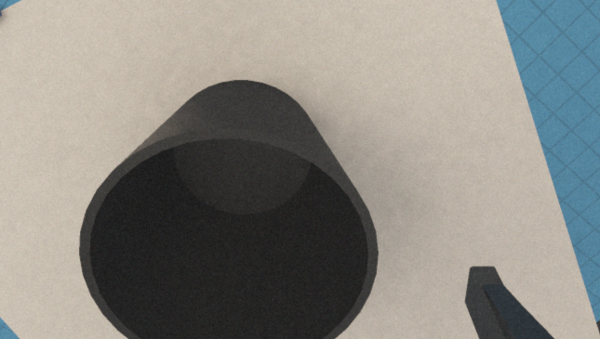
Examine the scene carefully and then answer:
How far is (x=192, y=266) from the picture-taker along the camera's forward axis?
0.738 feet

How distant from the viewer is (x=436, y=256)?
27.5cm

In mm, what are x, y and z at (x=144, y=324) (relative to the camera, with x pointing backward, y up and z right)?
(-195, -50, -50)

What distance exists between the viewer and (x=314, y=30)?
226 millimetres

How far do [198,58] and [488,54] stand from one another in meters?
0.111

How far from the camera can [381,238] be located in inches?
10.60

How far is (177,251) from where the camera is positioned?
22.5cm

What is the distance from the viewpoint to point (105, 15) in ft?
0.724

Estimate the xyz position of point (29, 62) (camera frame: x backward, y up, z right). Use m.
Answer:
(-0.228, 0.040, -0.101)

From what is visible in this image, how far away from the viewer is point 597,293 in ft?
0.945

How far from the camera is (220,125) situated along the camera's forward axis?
0.530 feet

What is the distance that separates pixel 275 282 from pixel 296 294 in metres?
0.012

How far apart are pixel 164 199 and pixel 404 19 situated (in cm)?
11.2

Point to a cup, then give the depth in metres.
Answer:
(230, 236), 0.245 metres
